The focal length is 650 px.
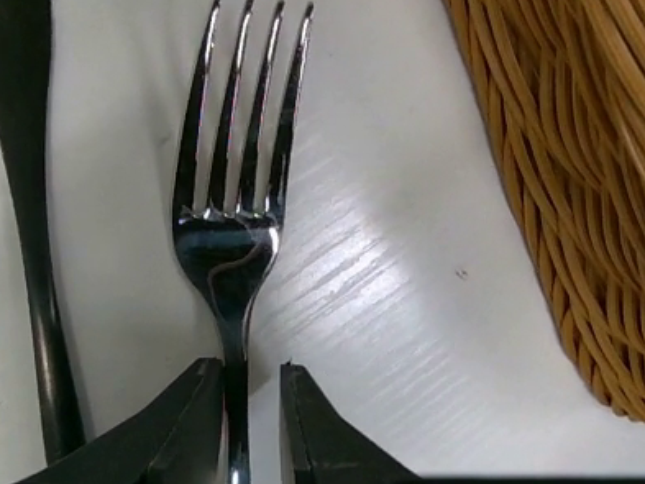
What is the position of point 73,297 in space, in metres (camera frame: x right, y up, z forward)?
(-0.053, -0.012, 0.132)

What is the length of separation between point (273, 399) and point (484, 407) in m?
0.067

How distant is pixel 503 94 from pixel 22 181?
109mm

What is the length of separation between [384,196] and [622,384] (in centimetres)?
9.0

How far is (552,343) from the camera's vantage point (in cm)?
19.6

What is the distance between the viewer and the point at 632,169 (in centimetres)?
13.0

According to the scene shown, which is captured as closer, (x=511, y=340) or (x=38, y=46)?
(x=38, y=46)

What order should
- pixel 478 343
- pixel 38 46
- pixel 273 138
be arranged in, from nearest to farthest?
pixel 38 46
pixel 273 138
pixel 478 343

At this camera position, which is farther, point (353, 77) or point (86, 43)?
point (353, 77)

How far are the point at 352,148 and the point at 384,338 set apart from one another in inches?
1.95

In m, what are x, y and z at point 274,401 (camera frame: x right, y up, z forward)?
(-0.012, -0.040, 0.157)

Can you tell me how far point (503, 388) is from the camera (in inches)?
7.46

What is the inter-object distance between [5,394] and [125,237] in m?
0.042

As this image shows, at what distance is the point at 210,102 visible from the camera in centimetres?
14.0

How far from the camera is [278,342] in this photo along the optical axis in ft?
0.509

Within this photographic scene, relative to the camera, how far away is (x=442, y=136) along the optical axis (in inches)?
6.60

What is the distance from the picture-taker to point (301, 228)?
15.4 cm

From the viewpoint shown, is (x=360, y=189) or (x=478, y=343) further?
(x=478, y=343)

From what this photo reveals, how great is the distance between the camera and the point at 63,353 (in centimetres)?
13.2

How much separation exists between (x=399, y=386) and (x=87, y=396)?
0.081m

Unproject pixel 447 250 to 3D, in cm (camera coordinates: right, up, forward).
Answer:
(3.3, -0.2, 17.4)

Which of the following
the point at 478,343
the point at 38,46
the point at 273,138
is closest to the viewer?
the point at 38,46

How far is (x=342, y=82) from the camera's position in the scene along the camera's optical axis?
6.04 inches
